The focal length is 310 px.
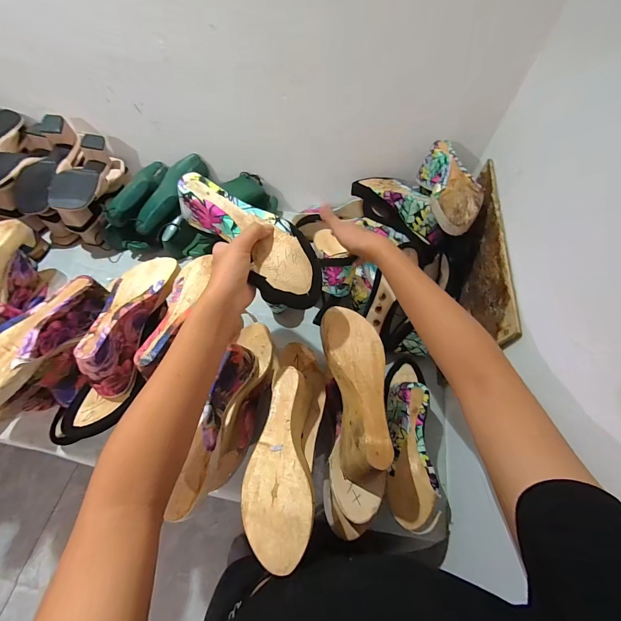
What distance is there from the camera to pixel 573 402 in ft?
1.00

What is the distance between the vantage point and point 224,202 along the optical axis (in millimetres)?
365

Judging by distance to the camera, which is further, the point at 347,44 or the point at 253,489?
the point at 347,44

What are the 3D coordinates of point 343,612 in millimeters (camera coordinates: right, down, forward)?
(40, 372, 382)

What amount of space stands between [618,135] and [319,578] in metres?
0.65

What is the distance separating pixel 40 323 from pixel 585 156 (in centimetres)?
77.4

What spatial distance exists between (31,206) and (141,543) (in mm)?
861

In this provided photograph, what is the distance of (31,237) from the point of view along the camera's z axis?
2.377ft

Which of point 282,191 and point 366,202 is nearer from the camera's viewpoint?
point 366,202

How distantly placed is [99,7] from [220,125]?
0.29m

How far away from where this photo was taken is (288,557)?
1.058 feet

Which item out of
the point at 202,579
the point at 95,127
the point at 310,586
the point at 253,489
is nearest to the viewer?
the point at 253,489

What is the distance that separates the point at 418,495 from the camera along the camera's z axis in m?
0.45

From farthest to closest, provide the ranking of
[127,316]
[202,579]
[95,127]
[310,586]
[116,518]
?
[202,579], [95,127], [127,316], [310,586], [116,518]

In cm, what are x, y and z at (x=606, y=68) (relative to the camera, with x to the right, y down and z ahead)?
(36.3, -29.6, 37.4)

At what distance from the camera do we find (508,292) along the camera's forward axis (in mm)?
441

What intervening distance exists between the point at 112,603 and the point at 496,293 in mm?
537

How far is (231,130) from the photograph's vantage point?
765 millimetres

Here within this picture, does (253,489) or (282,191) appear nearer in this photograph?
(253,489)

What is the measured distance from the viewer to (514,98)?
1.770 feet

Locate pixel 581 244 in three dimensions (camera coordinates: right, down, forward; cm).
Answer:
(36.7, -9.0, 41.6)

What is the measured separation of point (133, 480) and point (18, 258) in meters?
0.54

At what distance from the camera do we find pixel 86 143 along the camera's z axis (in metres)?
0.72
